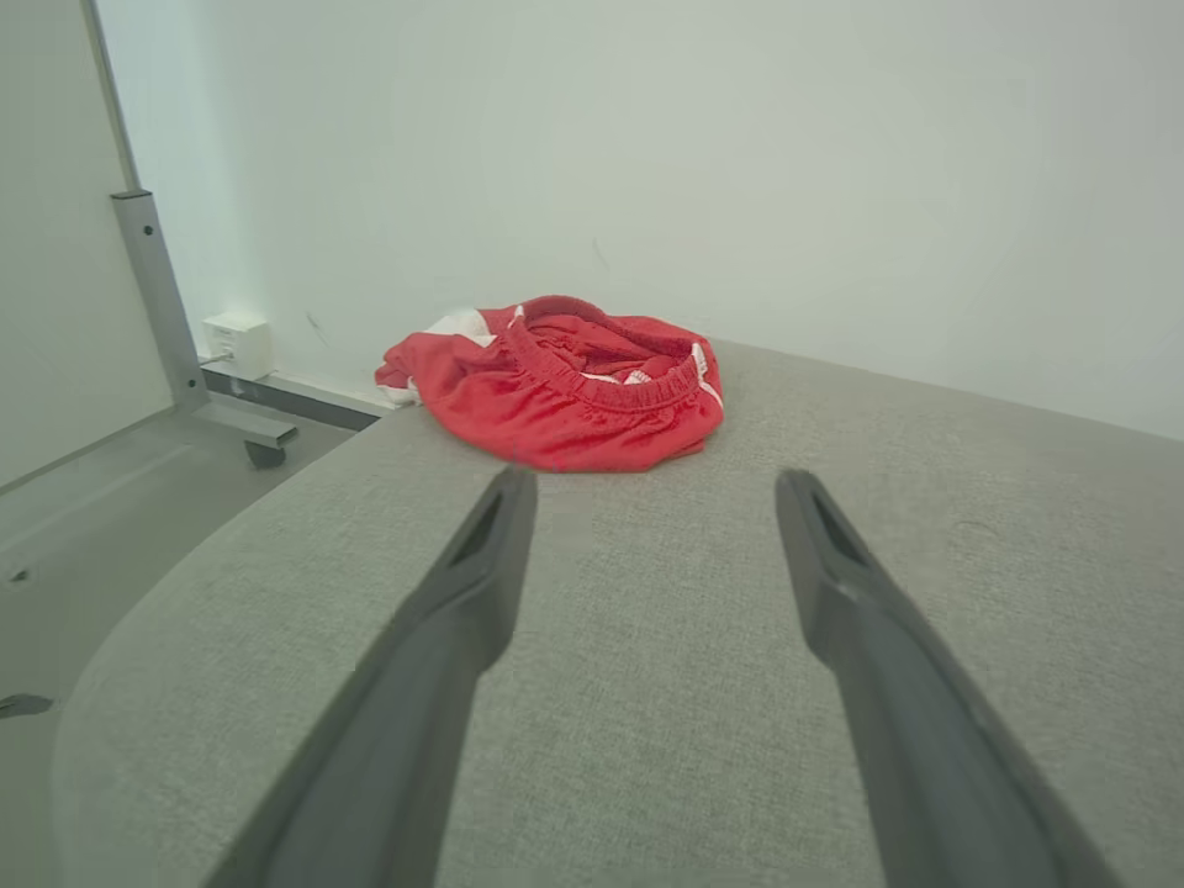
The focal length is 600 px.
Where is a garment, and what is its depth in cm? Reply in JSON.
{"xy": [567, 386], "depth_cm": 36.7}
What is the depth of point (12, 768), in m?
0.471
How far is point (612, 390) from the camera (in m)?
0.349
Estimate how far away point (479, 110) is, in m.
0.686
